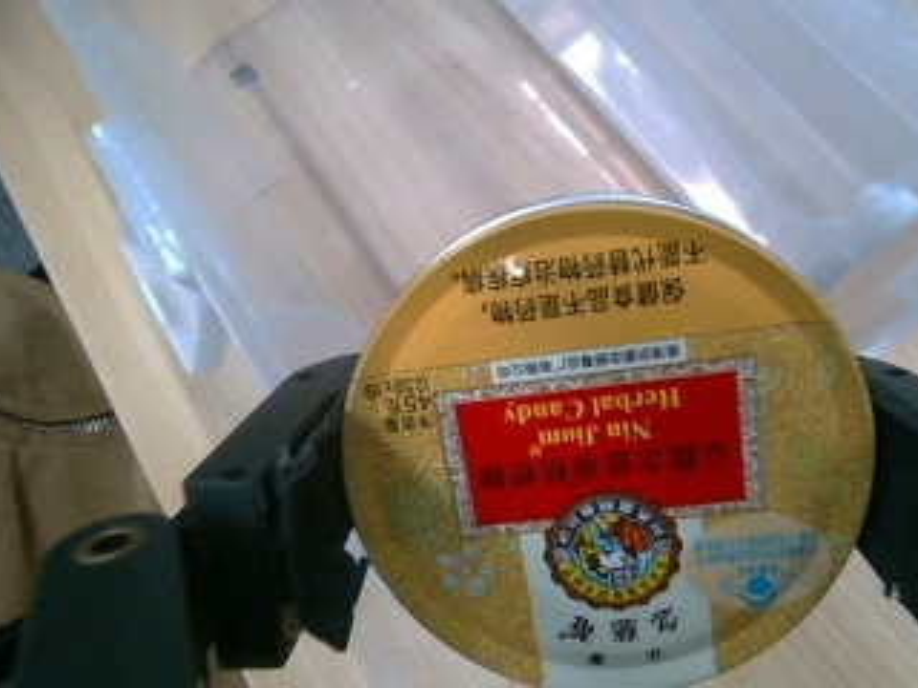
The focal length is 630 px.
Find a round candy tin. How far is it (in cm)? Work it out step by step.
Pixel: (609, 422)
Endpoints: (345, 441), (870, 441)
Span in pixels = 870 - 345 = 525 px
Real span: about 5.9 cm
Distance from the camera = focal length * real span / span in pixels = 630 * 5.9 / 525 = 7.1 cm
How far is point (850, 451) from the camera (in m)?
0.069
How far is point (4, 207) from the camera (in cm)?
107.6
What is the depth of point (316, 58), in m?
0.314
